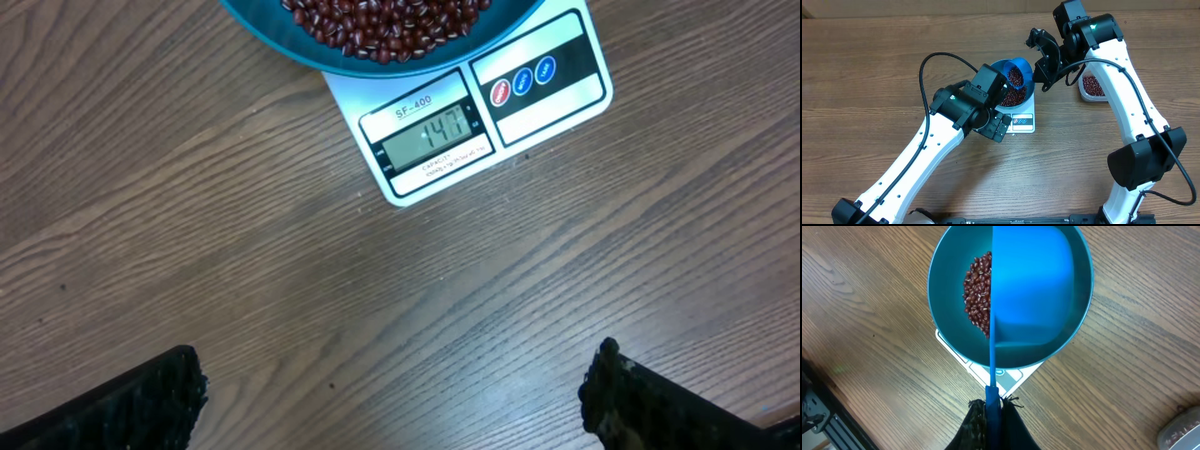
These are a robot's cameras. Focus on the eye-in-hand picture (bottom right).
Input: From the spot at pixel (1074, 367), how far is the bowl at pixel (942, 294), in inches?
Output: Roughly 7.9in in a straight line.
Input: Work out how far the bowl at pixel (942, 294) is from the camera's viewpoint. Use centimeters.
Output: The depth is 23.8cm.
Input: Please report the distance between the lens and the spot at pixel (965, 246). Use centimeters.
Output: Estimated at 23.8cm.
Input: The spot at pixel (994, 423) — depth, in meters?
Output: Looks like 0.075m.
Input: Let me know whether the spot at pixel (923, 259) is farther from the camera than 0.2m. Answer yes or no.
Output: yes
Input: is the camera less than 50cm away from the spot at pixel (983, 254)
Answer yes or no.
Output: yes
